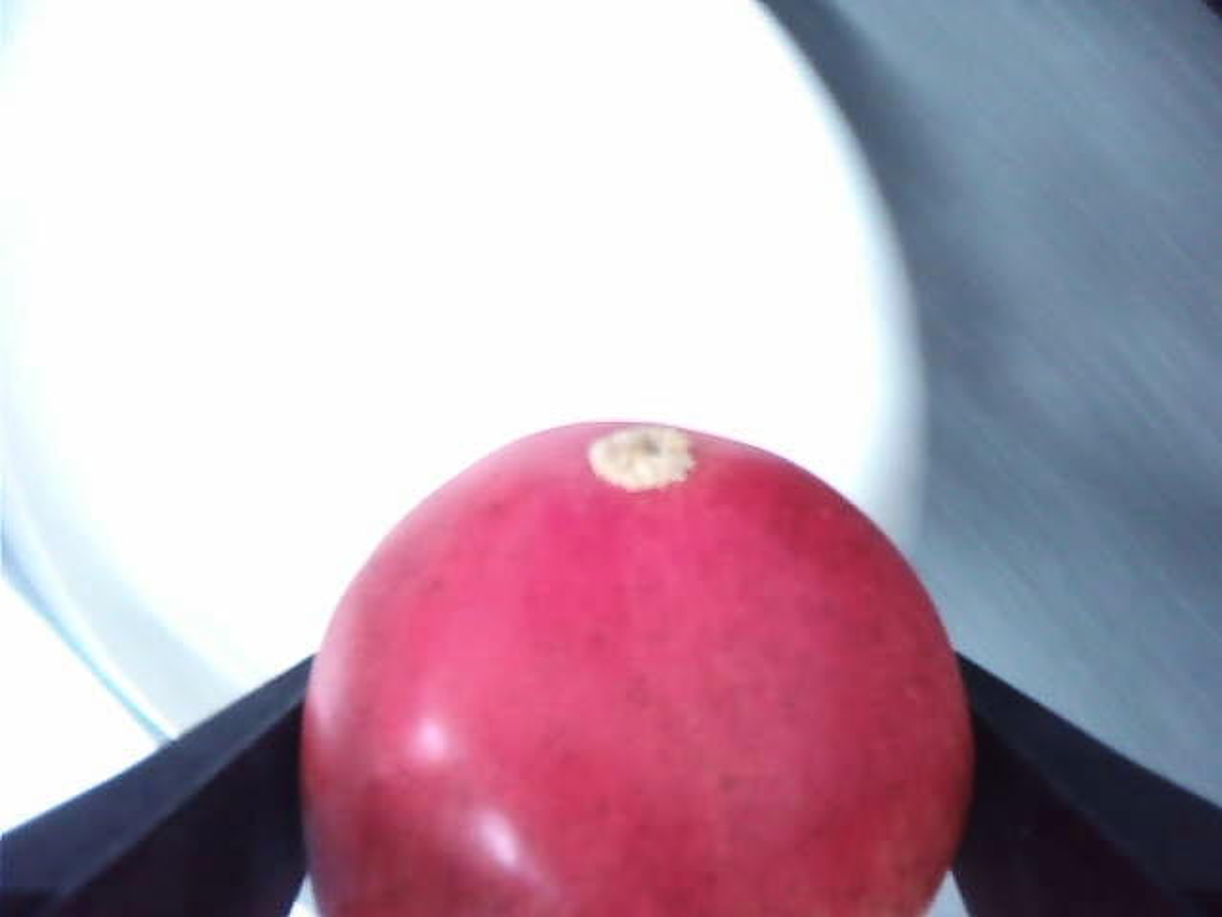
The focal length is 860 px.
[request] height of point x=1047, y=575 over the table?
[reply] Roughly 0 millimeters
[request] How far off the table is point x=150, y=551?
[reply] Roughly 17 millimeters
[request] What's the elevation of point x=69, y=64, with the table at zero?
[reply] Roughly 19 millimeters
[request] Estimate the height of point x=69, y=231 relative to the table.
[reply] Roughly 19 millimeters
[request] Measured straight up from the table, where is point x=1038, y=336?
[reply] Roughly 0 millimeters
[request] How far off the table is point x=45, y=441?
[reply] Roughly 23 millimeters
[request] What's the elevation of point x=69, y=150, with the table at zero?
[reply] Roughly 19 millimeters
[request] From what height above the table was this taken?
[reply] Roughly 183 millimeters
